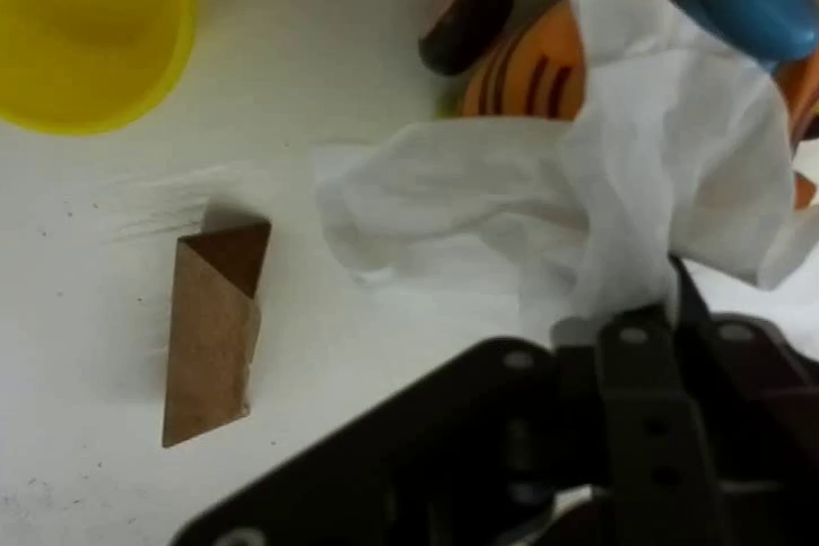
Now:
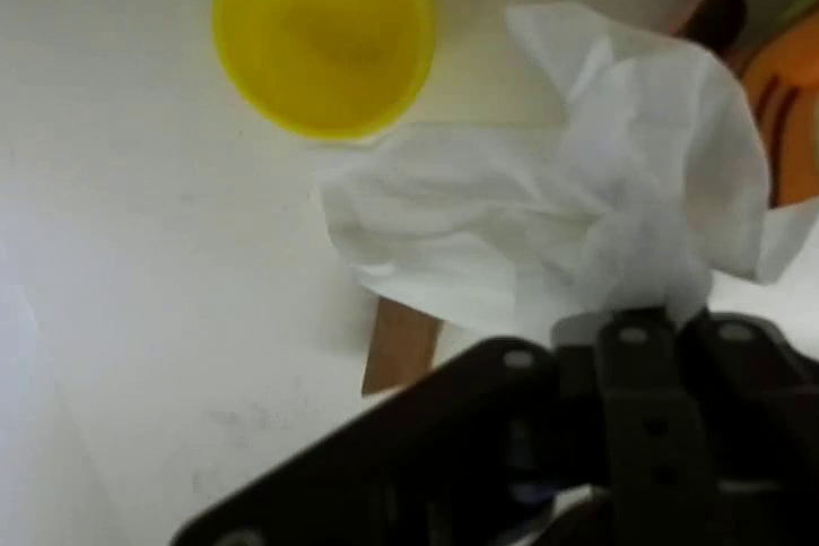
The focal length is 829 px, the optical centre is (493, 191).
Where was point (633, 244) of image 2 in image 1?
moved
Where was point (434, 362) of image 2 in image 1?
[248, 395]
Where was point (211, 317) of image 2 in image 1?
out of view
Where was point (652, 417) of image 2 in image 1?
on the gripper
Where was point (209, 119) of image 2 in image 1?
out of view
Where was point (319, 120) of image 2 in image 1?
[68, 122]
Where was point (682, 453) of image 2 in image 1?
on the gripper
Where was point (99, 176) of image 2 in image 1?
out of view
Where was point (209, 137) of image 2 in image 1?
out of view
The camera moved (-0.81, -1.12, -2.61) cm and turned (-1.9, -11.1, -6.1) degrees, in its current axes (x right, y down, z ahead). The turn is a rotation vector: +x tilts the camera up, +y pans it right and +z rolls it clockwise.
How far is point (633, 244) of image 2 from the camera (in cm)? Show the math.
Same point in image 1: it moved, so can't triangulate
Depth ≈ 14.5 cm
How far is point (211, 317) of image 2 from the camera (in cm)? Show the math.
Same point in image 1: out of view, so can't triangulate
Depth ≈ 30.4 cm
